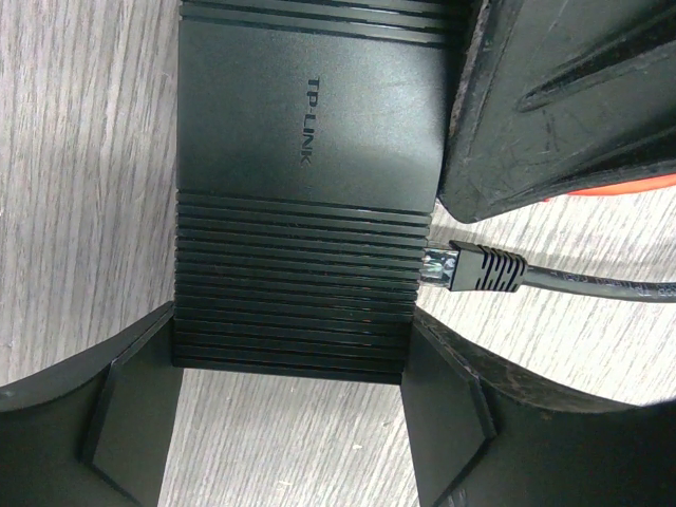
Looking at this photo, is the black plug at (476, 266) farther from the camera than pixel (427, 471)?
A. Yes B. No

A

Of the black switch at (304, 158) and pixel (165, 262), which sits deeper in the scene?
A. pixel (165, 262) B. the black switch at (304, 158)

A

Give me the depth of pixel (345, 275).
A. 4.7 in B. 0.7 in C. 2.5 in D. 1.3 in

A

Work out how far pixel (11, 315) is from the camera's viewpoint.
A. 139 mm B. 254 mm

A

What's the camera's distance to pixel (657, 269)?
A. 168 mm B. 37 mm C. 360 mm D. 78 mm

A

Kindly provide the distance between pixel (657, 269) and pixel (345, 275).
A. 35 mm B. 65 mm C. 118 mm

C

